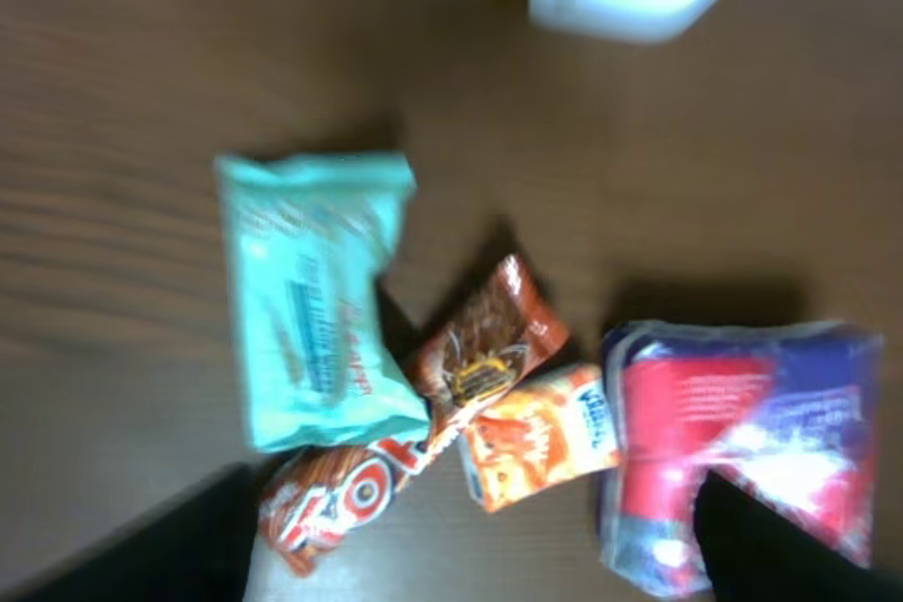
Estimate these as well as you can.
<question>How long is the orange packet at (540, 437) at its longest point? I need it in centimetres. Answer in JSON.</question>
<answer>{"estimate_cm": 7}</answer>
